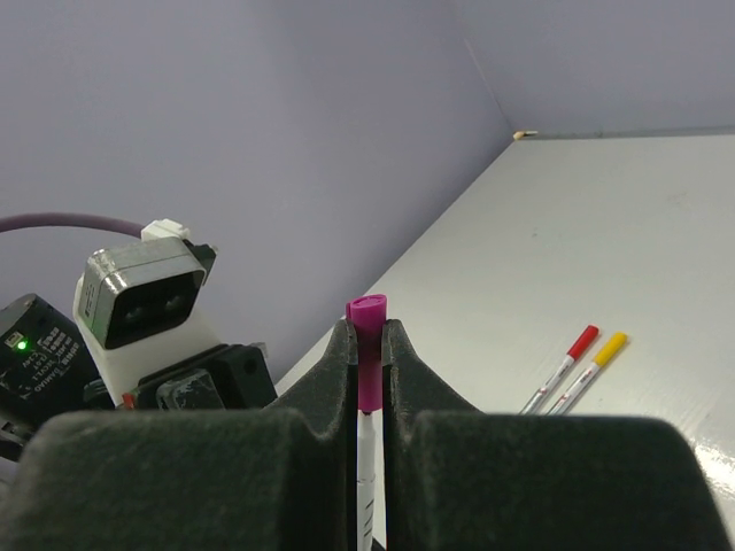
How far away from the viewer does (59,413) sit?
9.02 inches

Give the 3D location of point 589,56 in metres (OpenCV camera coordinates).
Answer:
(0.318, -0.333, 0.659)

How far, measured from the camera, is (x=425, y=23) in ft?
2.527

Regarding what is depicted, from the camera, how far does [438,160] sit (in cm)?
84.9

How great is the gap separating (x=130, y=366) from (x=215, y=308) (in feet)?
1.789

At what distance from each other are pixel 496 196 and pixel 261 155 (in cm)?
39.6

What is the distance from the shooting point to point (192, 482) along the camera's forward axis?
32 mm

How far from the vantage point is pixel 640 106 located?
0.655 metres

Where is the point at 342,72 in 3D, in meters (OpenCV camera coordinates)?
(-0.052, -0.338, 0.727)

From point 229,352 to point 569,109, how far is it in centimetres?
74.7

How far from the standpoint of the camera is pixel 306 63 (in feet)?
2.284

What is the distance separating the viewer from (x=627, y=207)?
57.3 centimetres

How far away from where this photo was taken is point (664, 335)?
1.393 ft

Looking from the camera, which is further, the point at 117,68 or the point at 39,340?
the point at 117,68

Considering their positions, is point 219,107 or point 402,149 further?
point 402,149

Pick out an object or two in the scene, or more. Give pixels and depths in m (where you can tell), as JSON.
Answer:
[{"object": "white pen", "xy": [366, 458]}, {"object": "red-capped pen", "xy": [564, 366], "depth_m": 0.455}, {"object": "yellow-capped pen", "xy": [595, 366], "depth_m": 0.436}, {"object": "purple cap", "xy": [368, 310], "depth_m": 0.138}]

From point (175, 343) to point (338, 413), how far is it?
0.169 meters

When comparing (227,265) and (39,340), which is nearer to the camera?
(39,340)
